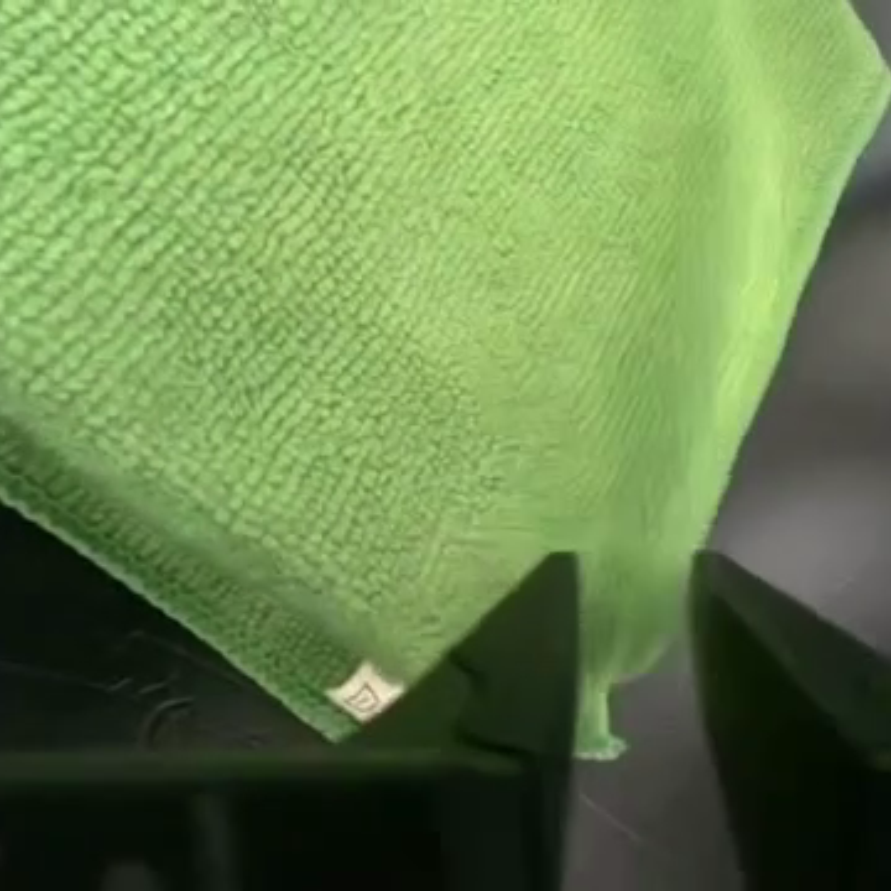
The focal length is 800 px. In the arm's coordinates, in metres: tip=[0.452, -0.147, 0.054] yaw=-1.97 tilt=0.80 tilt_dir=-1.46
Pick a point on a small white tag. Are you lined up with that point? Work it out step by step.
Small white tag: pixel (370, 684)
Where the gripper would land, going straight down: (450, 560)
Offset right in the image ≈ -0.017 m
Offset up in the image ≈ -0.018 m
Image right, in the arm's axes = (cos(yaw), sin(yaw)) = (cos(-1.97), sin(-1.97)) = (-0.389, -0.921)
Image up, in the arm's axes = (-sin(yaw), cos(yaw)) = (0.921, -0.389)
Move = offset right · image right + offset up · image up = -0.017 · (-0.389, -0.921) + (-0.018) · (0.921, -0.389) = (-0.010, 0.023) m
New position = tip + move = (0.452, -0.147) + (-0.010, 0.023) = (0.442, -0.124) m
Length of the move = √((-0.010)² + 0.023²) = 0.025 m
Lined up (within 0.02 m)? 0.025 ≥ 0.02, so no
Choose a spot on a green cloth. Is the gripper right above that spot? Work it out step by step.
Green cloth: pixel (308, 280)
Where the gripper would land, going straight down: (450, 560)
Offset right in the image ≈ -0.027 m
Offset up in the image ≈ 0.047 m
Image right, in the arm's axes = (cos(yaw), sin(yaw)) = (cos(-1.97), sin(-1.97)) = (-0.389, -0.921)
Image up, in the arm's axes = (-sin(yaw), cos(yaw)) = (0.921, -0.389)
Move = offset right · image right + offset up · image up = -0.027 · (-0.389, -0.921) + 0.047 · (0.921, -0.389) = (0.054, 0.007) m
New position = tip + move = (0.452, -0.147) + (0.054, 0.007) = (0.506, -0.140) m
Length of the move = √(0.054² + 0.007²) = 0.054 m
Lined up (within 0.02 m)? 0.054 ≥ 0.02, so no
